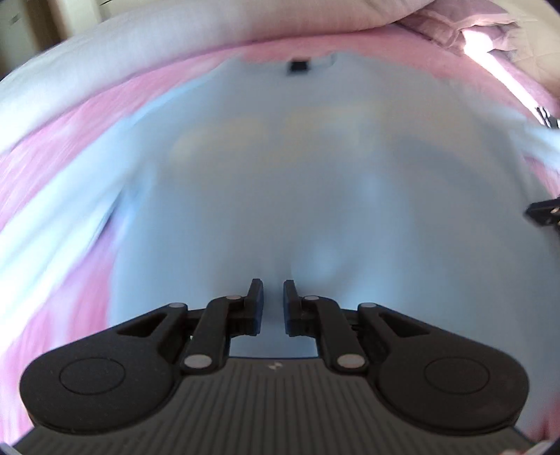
### Report the depth value at the light blue shirt at (280, 182). Answer in centimetres. Reply in plain English.
Depth: 21.0 cm.

### How far are the light blue shirt at (280, 182) and the white blanket at (140, 39) from each other (centimetres)? Reply in plain English.
I get 43.3 cm.

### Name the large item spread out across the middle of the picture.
A light blue long-sleeved shirt

### Quick one: depth of the white blanket at (140, 39) (centimetres)? Reply in plain English.
The white blanket at (140, 39) sits about 35.1 cm away.

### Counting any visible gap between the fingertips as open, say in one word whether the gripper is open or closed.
Open

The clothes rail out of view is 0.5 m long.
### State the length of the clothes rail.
0.5 m

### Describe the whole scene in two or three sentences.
A light blue long-sleeved garment is spread out on a pink and white fabric surface, with pale bunched fabric behind it. A black two-fingered gripper reaches in from the bottom of the picture. Much of the view is blurry.

